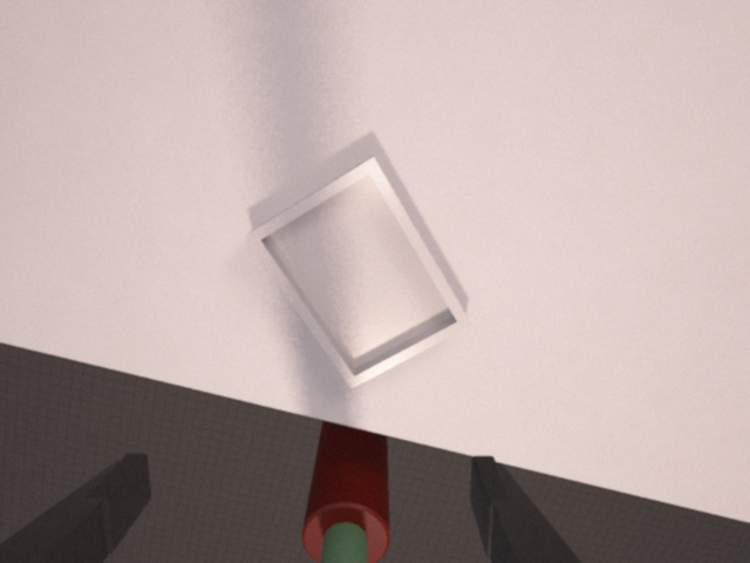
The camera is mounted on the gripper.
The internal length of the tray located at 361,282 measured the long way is 144 millimeters.
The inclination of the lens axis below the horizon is 71°.
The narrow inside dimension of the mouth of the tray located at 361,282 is 102 millimeters.
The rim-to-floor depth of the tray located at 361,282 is 15 millimeters.
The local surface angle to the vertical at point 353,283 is 90°.
